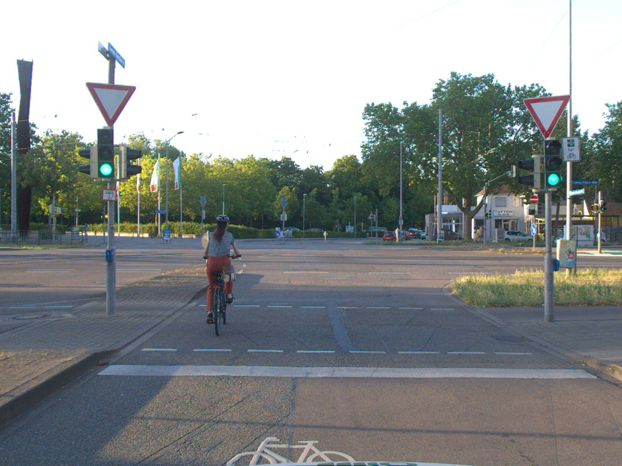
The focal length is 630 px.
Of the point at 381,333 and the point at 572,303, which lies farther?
the point at 572,303

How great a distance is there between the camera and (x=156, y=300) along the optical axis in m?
13.3

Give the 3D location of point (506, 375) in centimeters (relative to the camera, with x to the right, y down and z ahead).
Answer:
(218, 151, 692)

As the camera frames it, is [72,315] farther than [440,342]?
Yes

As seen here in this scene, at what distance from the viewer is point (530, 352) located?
331 inches

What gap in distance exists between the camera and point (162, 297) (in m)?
13.7

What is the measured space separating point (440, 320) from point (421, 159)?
62.6 m

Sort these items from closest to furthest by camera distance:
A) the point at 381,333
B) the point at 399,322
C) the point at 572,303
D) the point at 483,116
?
the point at 381,333 < the point at 399,322 < the point at 572,303 < the point at 483,116

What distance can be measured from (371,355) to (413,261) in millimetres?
19267

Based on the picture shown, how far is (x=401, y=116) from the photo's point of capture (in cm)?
6388

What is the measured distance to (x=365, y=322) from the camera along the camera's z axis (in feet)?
36.2

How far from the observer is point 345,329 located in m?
10.1

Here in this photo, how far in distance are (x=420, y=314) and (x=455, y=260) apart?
16322mm

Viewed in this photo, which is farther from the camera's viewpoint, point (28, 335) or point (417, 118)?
point (417, 118)

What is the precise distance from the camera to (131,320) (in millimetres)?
10883

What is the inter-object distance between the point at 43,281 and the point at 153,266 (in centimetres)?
534

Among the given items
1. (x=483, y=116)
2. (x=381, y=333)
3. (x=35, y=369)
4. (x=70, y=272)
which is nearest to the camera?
(x=35, y=369)

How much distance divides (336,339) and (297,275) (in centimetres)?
1157

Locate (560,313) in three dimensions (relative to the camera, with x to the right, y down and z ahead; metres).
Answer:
(4.77, 1.47, 11.84)

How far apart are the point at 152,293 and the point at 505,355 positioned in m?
8.44

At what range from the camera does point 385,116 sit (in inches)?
2490

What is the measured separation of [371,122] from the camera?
65275 millimetres

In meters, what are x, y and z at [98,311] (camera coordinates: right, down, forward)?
(-3.95, 1.39, 11.82)
